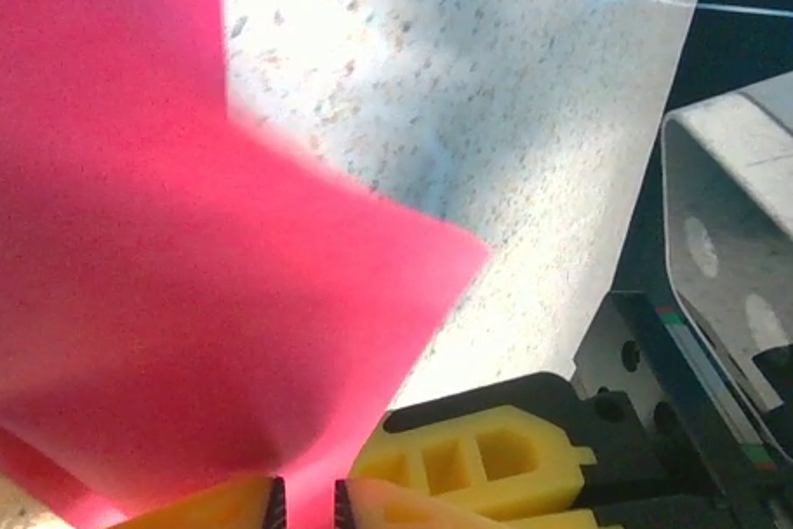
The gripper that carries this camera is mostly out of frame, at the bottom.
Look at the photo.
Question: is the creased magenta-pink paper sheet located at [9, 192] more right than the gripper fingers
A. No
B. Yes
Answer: A

